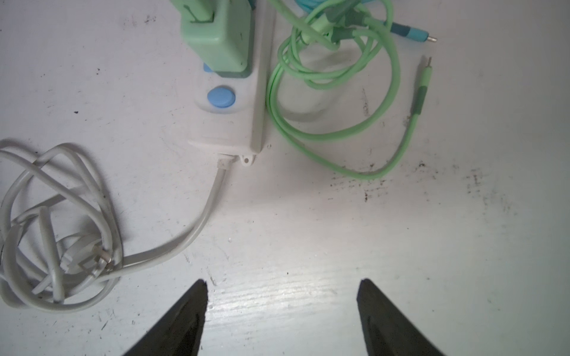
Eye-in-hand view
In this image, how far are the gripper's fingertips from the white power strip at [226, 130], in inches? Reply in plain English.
From the end effector fingertips to the white power strip at [226, 130] it is 4.2 in.

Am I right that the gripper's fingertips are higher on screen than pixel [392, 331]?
Yes.

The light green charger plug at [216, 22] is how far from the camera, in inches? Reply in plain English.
In this image, the depth of the light green charger plug at [216, 22] is roughly 3.9 in.

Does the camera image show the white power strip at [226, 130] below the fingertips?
No.

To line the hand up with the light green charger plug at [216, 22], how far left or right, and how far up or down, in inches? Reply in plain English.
In the plane normal to the approach direction, the tool must move to align with the light green charger plug at [216, 22] by 1.3 in left and 4.2 in up.

